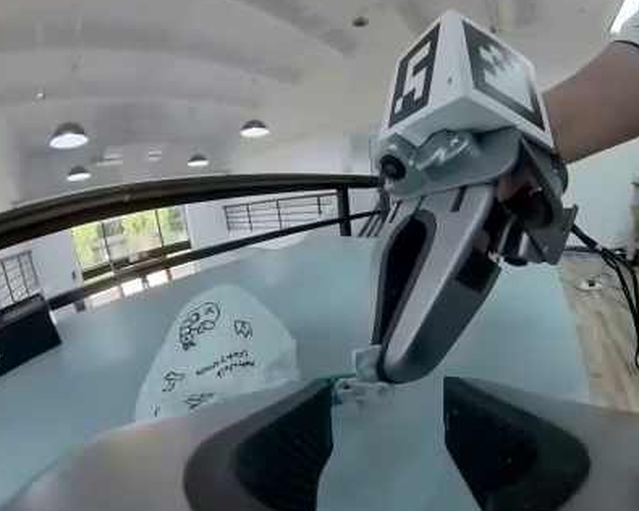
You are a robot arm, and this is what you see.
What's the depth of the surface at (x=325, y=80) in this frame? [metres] 4.607 metres
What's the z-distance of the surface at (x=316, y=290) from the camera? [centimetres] 44.6 centimetres
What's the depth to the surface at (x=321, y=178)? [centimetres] 118.0 centimetres
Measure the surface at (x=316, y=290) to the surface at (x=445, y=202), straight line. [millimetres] 359 millimetres
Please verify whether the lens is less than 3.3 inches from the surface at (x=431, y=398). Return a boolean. false
